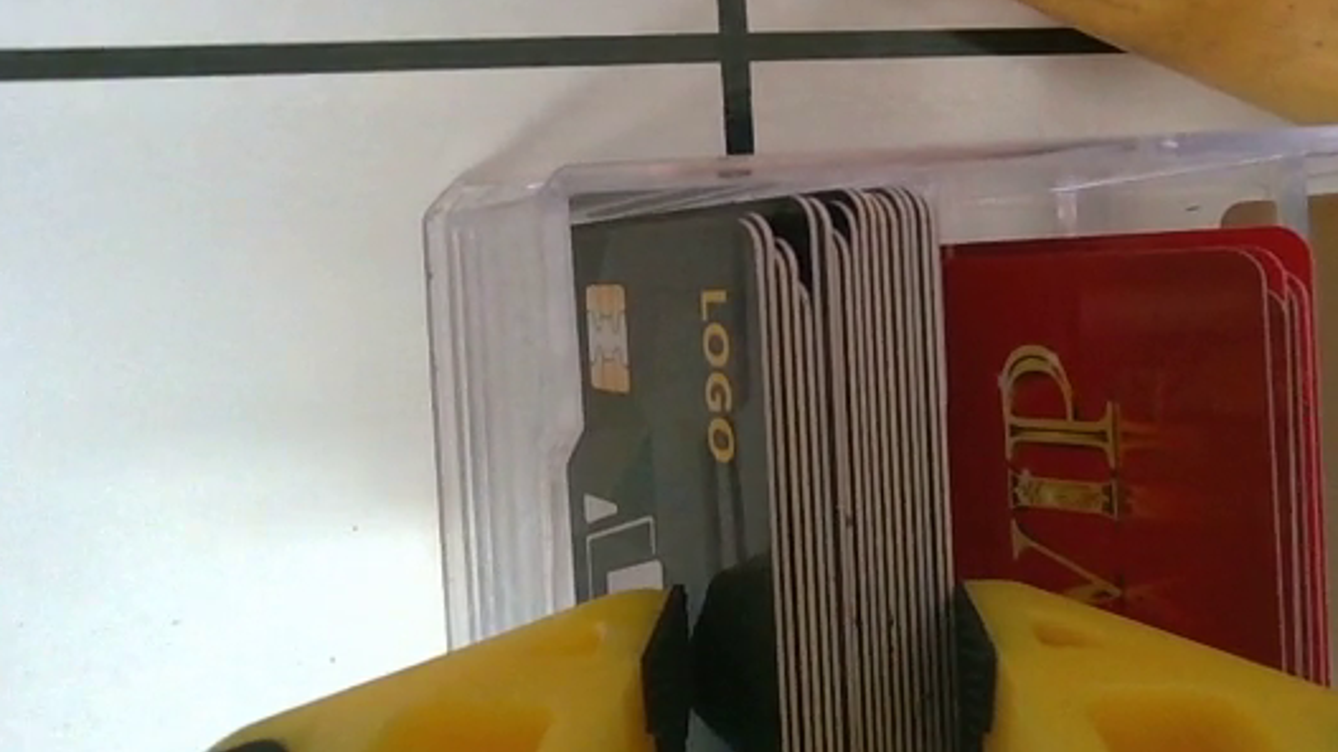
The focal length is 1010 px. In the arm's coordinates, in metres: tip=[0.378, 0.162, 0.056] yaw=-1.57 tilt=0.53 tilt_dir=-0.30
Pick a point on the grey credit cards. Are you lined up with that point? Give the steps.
Grey credit cards: pixel (846, 415)
Spot straight below the gripper: (816, 640)
Error right in the image ≈ 0.003 m
Error up in the image ≈ 0.021 m
Image right, in the arm's axes = (cos(yaw), sin(yaw)) = (cos(-1.57), sin(-1.57)) = (0.001, -1.000)
Image up, in the arm's axes = (-sin(yaw), cos(yaw)) = (1.000, 0.001)
Move = error right * image right + error up * image up = 0.003 * (0.001, -1.000) + 0.021 * (1.000, 0.001) = (0.021, -0.003) m
Target = tip + move = (0.378, 0.162) + (0.021, -0.003) = (0.399, 0.159) m
Length of the move = sqrt(0.021^2 + (-0.003)^2) = 0.021 m
Lined up (within 0.02 m)? 0.021 >= 0.02, so no
